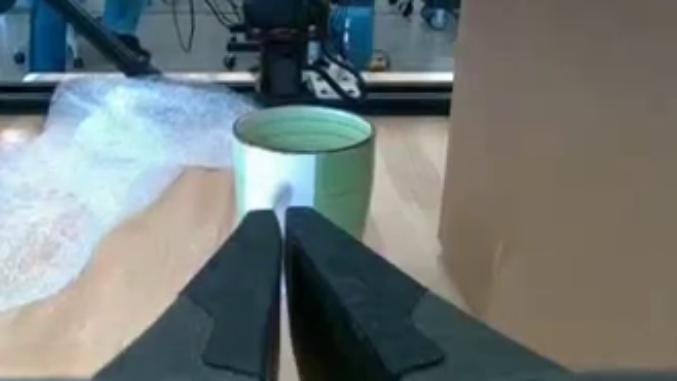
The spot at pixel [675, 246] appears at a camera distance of 9.4 inches.
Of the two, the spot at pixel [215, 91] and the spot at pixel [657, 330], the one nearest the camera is the spot at pixel [657, 330].
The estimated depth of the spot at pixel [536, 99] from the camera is 12.9 inches.
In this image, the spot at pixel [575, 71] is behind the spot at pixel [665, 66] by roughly 2.3 inches.
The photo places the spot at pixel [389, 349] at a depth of 2.6 inches.
